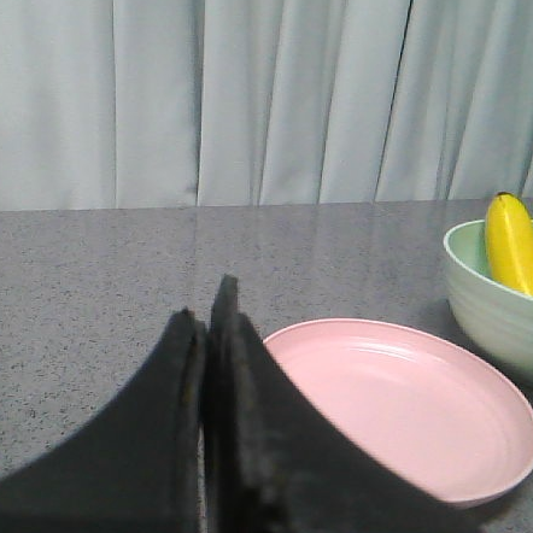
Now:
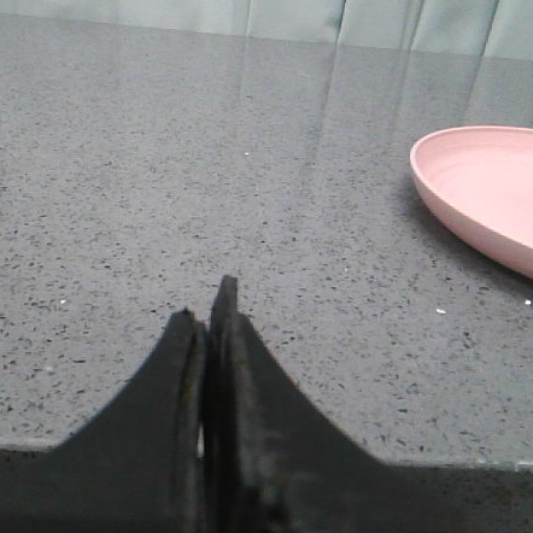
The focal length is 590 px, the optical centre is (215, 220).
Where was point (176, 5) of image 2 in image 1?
[48, 188]
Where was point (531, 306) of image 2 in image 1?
hidden
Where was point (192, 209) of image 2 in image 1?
hidden
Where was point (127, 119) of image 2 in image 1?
[7, 348]
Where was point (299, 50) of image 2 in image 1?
[164, 220]
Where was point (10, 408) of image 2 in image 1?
out of view
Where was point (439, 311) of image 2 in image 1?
out of view
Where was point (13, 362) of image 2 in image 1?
out of view
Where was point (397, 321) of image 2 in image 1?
out of view
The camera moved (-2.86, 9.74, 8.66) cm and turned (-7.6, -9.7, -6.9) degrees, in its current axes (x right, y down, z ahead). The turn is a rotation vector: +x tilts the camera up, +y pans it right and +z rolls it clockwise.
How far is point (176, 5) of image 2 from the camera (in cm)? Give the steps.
Match in image 1: (48, 188)
Lens distortion: small
Corrected for the turn = (48, 188) rotated by (7.6, 9.7, 6.9) degrees = (159, 97)
Parallax in y = 97 - 5 = 92 px
Pixels from centre = 97 - 220 = -123 px
Depth = (focal length × move down - pixels from centre × move ahead) / parallax = (590 × 9.74 - (-123) × 8.66) / 92 = (5746.6 - (-1065.18)) / 92 = 6811.78 / 92 = 74.0 cm
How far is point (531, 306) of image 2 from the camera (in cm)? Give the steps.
Match in image 1: hidden, so can't triangulate
Depth ≈ 26.3 cm
